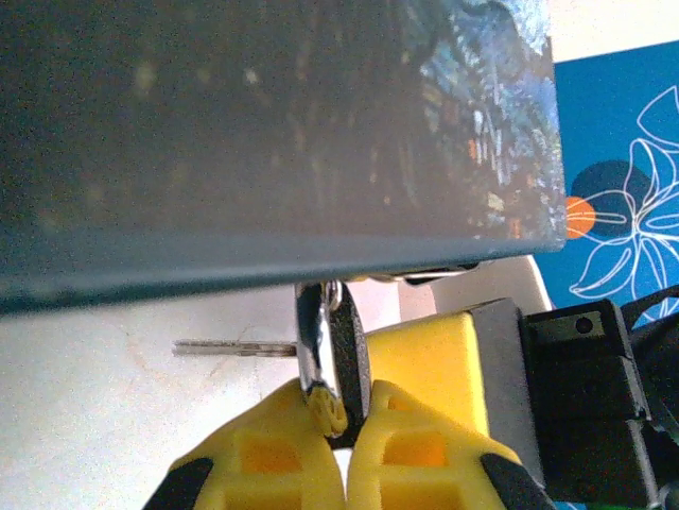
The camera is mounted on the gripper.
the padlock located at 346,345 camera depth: 80 millimeters
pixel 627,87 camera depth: 586 millimeters
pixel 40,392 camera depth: 95 millimeters
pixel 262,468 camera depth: 64 millimeters
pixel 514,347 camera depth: 137 millimeters
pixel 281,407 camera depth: 80 millimeters
